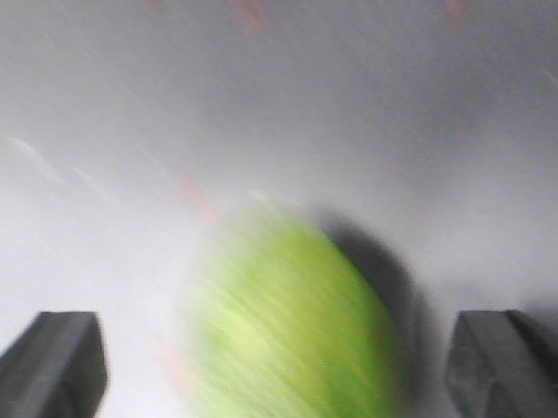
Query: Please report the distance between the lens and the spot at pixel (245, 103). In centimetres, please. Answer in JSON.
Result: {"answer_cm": 16.7}
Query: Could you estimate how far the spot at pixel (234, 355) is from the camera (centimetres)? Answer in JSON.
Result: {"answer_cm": 13.6}
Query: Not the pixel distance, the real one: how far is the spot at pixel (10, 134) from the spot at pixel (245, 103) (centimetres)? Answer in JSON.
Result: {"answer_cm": 9.2}
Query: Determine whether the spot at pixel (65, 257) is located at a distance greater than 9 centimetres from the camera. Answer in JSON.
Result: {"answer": true}
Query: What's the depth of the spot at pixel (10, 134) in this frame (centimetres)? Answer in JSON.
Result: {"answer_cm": 19.8}
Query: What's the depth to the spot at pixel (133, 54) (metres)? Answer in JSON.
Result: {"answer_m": 0.184}
